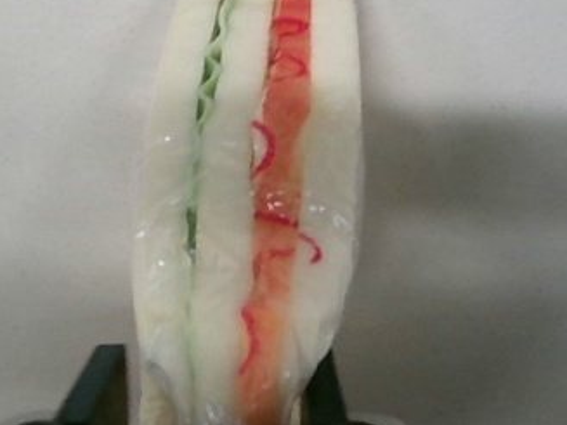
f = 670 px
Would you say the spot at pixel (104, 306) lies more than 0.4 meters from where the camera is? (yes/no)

no

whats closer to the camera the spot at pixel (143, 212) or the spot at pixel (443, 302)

the spot at pixel (143, 212)

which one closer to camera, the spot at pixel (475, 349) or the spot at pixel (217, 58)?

the spot at pixel (217, 58)

